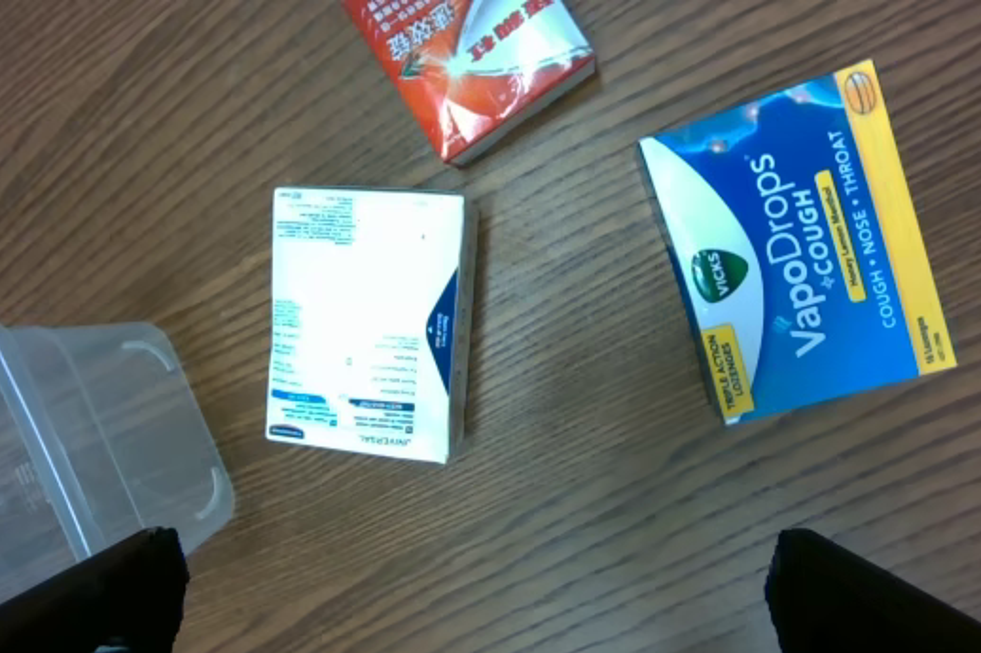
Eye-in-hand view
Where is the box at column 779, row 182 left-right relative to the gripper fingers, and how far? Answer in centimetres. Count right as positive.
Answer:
11.0
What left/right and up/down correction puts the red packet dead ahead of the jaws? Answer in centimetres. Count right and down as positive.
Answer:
0.5, -7.1
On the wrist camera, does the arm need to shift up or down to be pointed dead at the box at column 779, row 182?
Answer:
up
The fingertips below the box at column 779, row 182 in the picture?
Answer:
yes
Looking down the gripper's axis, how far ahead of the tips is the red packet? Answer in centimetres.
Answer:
18.4
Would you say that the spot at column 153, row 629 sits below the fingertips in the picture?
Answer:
yes
